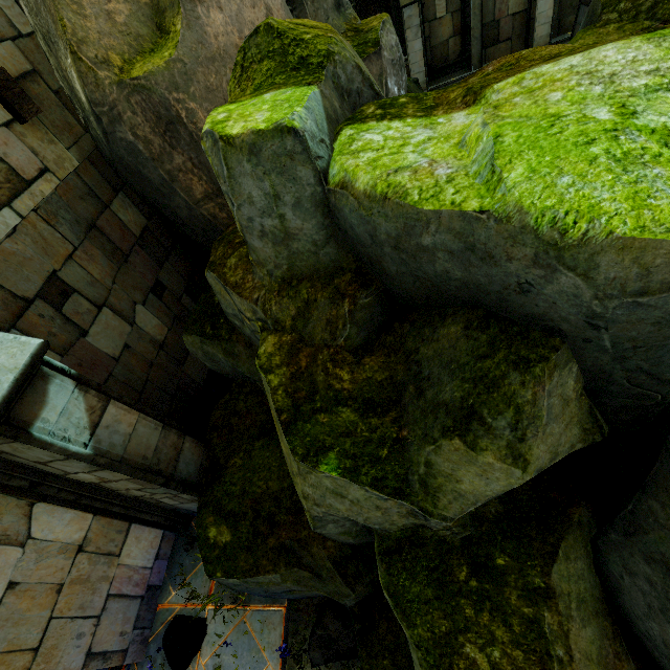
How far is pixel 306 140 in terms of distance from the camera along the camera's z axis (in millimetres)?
2279

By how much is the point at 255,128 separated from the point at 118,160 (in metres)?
2.94

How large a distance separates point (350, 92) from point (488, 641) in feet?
13.7

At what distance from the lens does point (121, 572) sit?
442cm

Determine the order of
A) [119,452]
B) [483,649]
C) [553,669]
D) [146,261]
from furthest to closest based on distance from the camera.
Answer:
[146,261] → [119,452] → [483,649] → [553,669]

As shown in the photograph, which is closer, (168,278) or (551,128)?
(551,128)

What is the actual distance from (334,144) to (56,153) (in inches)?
179

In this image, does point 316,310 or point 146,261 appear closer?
point 316,310

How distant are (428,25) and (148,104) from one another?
20.2 m

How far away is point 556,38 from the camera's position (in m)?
17.3

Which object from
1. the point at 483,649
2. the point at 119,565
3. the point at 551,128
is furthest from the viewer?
the point at 119,565

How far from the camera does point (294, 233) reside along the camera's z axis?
105 inches

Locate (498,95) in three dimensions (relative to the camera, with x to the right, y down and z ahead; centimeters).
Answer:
(106, -155, 216)

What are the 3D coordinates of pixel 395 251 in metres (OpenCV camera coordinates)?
(0.39, -0.54, 2.18)

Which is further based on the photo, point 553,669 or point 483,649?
point 483,649

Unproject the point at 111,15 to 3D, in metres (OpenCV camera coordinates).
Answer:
(-2.30, -3.29, 3.44)

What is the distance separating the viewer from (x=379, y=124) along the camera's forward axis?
245cm

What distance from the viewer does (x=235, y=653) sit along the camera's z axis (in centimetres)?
416

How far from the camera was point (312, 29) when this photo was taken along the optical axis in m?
2.89

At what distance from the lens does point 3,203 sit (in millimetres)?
3936

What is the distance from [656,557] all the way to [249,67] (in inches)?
178

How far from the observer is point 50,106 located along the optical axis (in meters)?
4.73

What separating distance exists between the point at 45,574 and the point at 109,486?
0.98 m
